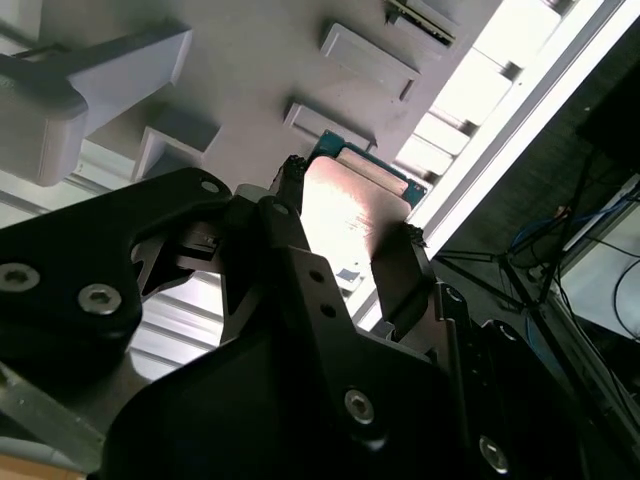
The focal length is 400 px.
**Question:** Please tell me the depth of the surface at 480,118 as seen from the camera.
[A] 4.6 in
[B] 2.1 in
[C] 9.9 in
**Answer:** [C]

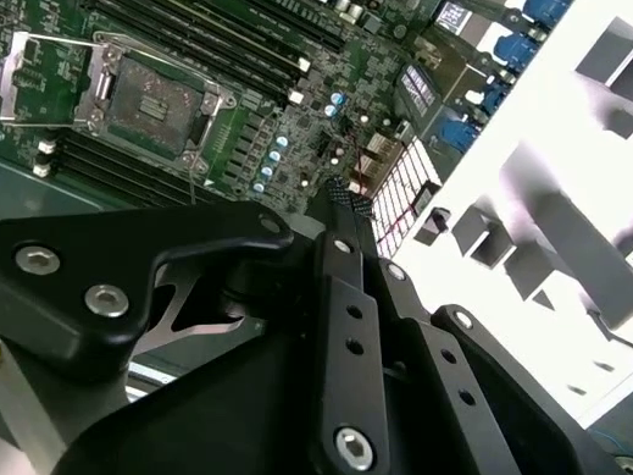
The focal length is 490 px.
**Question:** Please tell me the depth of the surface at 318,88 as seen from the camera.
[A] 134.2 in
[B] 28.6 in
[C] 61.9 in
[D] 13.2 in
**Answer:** [D]

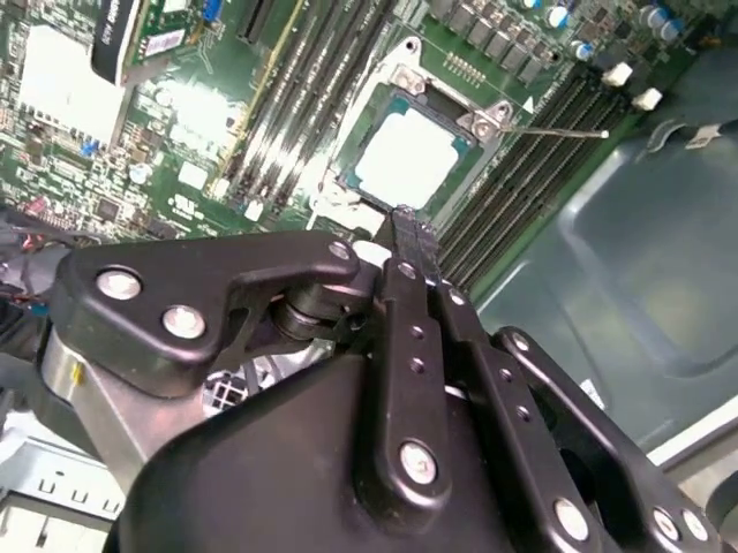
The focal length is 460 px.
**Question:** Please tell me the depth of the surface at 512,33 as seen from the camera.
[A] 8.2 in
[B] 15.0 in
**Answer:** [A]

